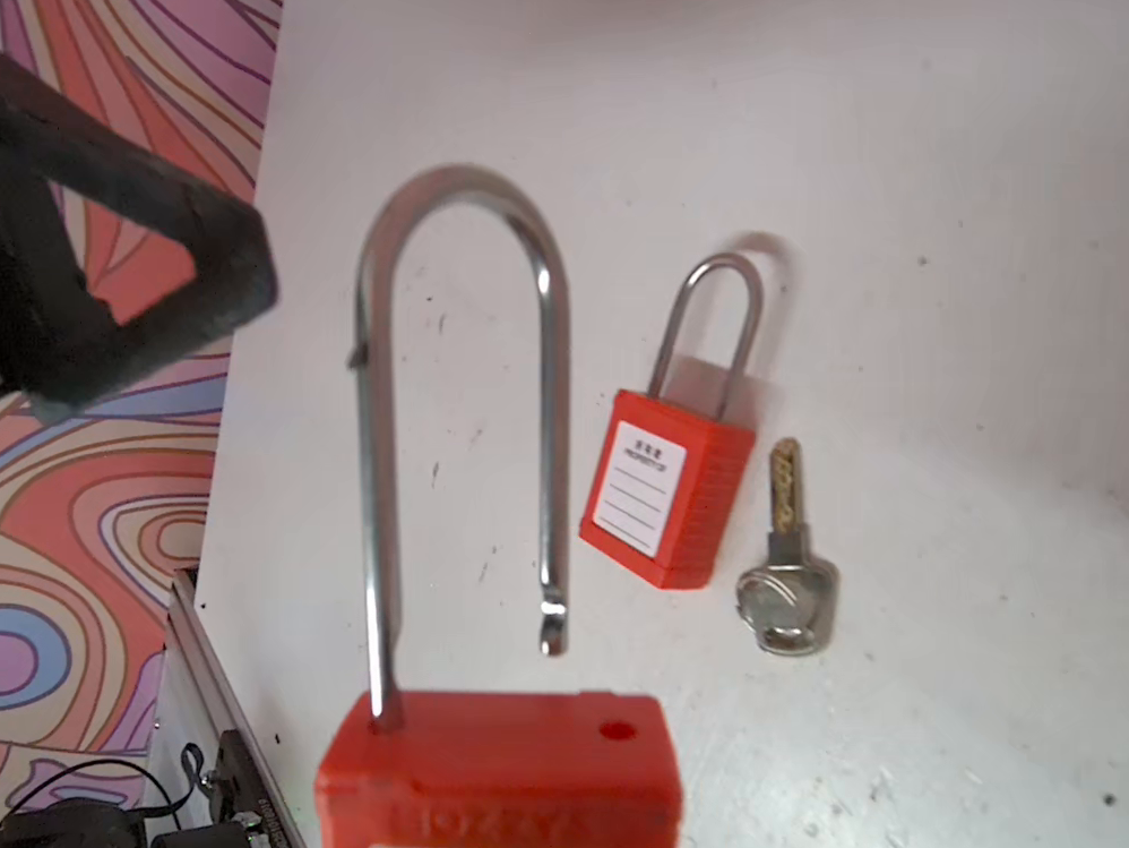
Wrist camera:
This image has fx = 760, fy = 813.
Query: Scanning upward from the bottom edge of the image, which of the padlock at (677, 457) or the key at (790, 590) do you hit first?
Result: The key
Query: Would the key at (790, 590) be on the left or right hand side of a person facing the camera head-on?
Result: Left
